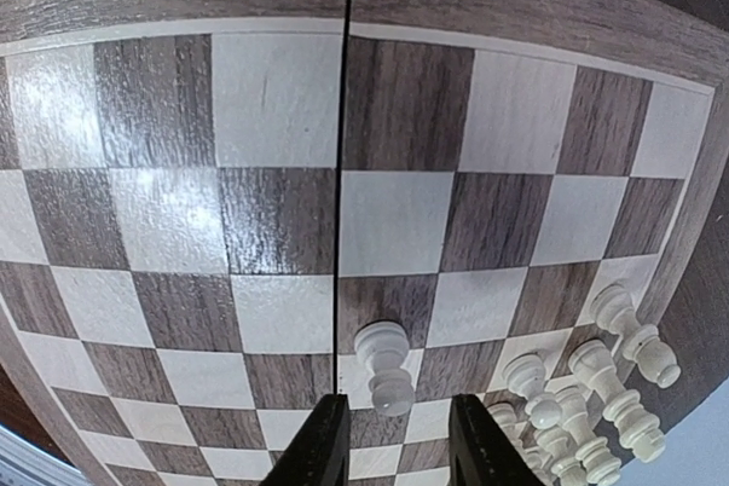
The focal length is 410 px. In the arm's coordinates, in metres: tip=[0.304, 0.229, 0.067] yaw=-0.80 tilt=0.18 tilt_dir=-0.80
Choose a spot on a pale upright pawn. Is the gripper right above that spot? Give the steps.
Pale upright pawn: at (387, 366)
Spot straight below the gripper: (394, 396)
Error right in the image ≈ 0.001 m
Error up in the image ≈ -0.001 m
Image right, in the arm's axes = (cos(yaw), sin(yaw)) = (cos(-0.80), sin(-0.80)) = (0.697, -0.717)
Image up, in the arm's axes = (-sin(yaw), cos(yaw)) = (0.717, 0.697)
Move = error right × image right + error up × image up = 0.001 × (0.697, -0.717) + (-0.001) × (0.717, 0.697) = (0.000, -0.001) m
New position = tip + move = (0.304, 0.229) + (0.000, -0.001) = (0.304, 0.228) m
Distance to move = √(0.000² + (-0.001)²) = 0.001 m
Lined up (within 0.02 m)? 0.001 < 0.02, so yes
